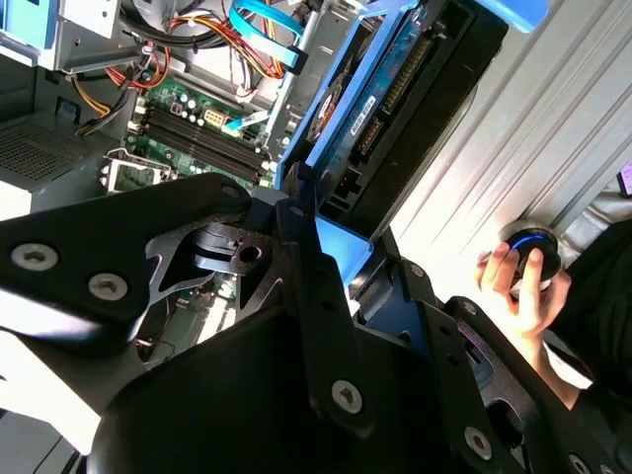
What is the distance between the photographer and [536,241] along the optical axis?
1.488ft

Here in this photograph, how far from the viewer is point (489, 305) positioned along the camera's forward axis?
48.3cm

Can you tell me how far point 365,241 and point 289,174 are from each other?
0.151ft

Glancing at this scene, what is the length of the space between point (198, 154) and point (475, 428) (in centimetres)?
41.5

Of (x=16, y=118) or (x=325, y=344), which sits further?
(x=16, y=118)

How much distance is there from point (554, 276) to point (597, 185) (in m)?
0.12

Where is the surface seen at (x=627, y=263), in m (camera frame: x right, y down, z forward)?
(0.528, 0.047, 0.652)

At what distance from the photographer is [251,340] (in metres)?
0.07

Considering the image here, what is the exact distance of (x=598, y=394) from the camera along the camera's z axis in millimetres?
718

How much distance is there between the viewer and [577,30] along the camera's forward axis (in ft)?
1.23

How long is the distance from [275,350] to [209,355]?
0.01 metres

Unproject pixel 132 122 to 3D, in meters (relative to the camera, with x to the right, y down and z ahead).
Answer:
(-0.191, -0.118, 0.409)

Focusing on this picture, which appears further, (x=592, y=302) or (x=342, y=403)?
(x=592, y=302)

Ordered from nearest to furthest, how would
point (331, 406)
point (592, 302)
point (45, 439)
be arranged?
point (331, 406) < point (592, 302) < point (45, 439)

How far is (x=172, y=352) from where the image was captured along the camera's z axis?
0.42 meters

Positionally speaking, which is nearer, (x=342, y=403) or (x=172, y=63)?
(x=342, y=403)

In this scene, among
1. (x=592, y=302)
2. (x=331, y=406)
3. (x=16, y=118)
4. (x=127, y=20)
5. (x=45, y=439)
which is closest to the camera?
(x=331, y=406)

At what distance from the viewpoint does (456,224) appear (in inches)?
19.06

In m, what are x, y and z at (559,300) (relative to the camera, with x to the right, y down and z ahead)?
(0.299, 0.080, 0.473)

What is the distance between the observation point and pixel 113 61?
327 millimetres

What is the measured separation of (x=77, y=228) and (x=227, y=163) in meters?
0.38

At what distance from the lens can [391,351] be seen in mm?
89

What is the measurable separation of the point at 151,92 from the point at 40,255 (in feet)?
1.31
